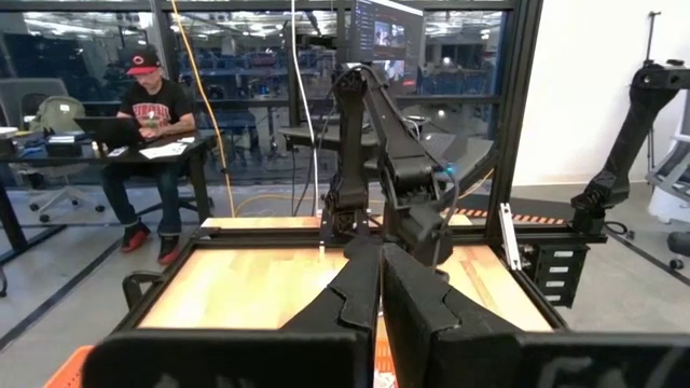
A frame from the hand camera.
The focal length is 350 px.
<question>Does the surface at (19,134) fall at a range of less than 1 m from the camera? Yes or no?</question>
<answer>No</answer>
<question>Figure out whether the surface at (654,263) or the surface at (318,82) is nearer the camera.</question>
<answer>The surface at (654,263)</answer>
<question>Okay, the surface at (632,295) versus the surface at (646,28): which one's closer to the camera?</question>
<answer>The surface at (632,295)</answer>
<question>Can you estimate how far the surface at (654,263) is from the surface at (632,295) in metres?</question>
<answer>About 0.5 m</answer>
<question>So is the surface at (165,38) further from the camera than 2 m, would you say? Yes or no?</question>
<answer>Yes</answer>
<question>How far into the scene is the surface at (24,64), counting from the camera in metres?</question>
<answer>About 3.2 m</answer>
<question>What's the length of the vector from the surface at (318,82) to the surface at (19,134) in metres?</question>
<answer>About 2.1 m</answer>
